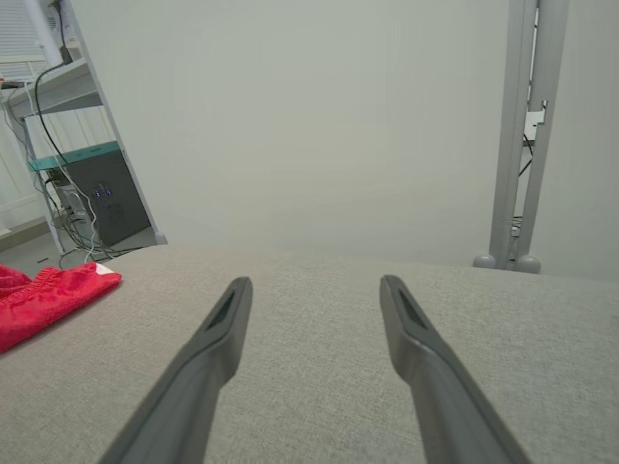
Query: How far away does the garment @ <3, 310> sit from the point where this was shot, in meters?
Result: 0.335
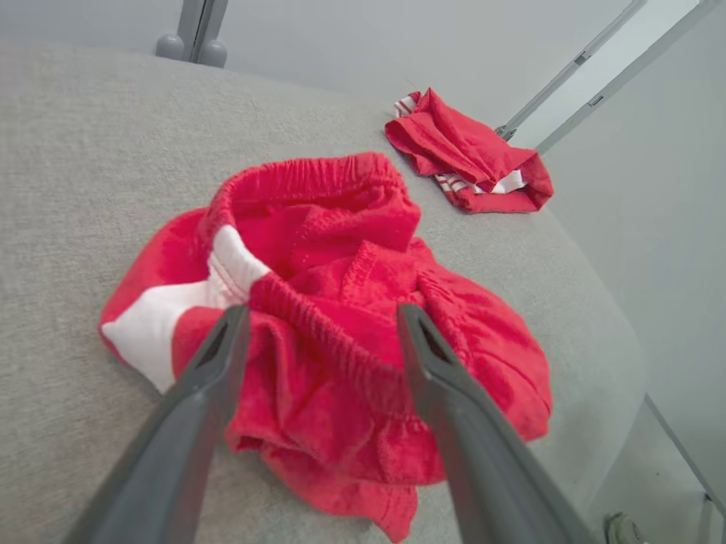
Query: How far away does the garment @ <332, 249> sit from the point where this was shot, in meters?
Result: 0.142
